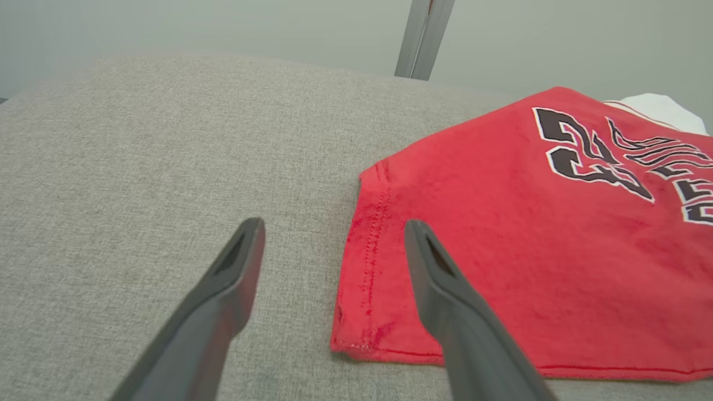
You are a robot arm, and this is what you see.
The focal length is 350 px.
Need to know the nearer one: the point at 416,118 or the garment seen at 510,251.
The nearer one is the garment seen at 510,251.
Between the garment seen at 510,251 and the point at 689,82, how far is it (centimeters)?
Roughly 84.4 centimeters.
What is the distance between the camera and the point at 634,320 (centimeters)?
It's 18.6 centimeters away.
